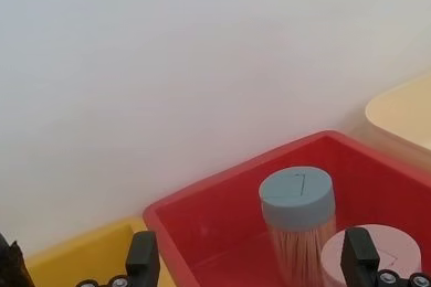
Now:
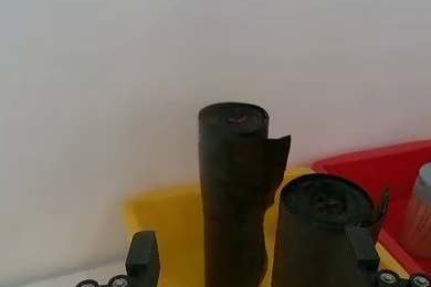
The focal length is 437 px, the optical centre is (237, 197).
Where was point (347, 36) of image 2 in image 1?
[119, 50]
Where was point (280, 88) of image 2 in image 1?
[53, 135]
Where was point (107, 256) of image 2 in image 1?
out of view
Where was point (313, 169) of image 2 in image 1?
[151, 216]
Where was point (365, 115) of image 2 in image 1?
[197, 134]
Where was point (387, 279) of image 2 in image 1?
on the gripper
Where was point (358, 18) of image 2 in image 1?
[123, 24]
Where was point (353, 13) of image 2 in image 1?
[112, 21]
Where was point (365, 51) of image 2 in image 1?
[155, 61]
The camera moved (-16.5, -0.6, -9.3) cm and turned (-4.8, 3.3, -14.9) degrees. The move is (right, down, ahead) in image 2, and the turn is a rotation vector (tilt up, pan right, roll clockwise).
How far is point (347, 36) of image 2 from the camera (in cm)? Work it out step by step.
Same point in image 1: (119, 50)
Lens distortion: small
With the camera's turn undone = (119, 50) rotated by (4.8, -3.3, 14.9) degrees = (136, -25)
Disparity in x = 136 - 347 = -211 px
Pixels from centre = 136 - 237 = -101 px
Depth = (focal length * move right - pixels from centre * move ahead) / disparity = (437 * (-16.5) - (-101) * (-9.3)) / (-211) = (-7210.5 - 939.3) / (-211) = -8149.8 / (-211) = 38.6 cm
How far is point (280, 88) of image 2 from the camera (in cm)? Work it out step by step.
Same point in image 1: (53, 135)
Lens distortion: small
With the camera's turn undone = (53, 135) rotated by (4.8, -3.3, 14.9) degrees = (47, 44)
Disparity in x = 47 - 280 = -233 px
Pixels from centre = 47 - 237 = -190 px
Depth = (focal length * move right - pixels from centre * move ahead) / disparity = (437 * (-16.5) - (-190) * (-9.3)) / (-233) = (-7210.5 - 1767) / (-233) = -8977.5 / (-233) = 38.5 cm
